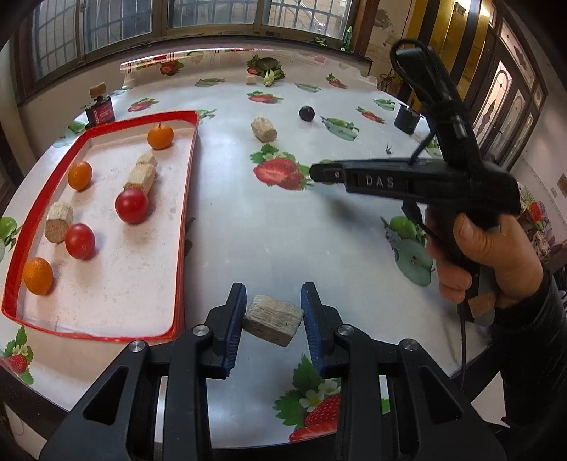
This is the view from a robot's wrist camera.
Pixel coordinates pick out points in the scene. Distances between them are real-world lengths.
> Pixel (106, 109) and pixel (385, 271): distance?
50 centimetres.
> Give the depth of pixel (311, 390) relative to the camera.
11 centimetres.
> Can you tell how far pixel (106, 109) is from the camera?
27 centimetres.
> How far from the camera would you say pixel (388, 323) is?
15 centimetres.
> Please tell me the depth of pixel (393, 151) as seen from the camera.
34 centimetres.
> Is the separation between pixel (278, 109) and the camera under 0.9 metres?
Yep.
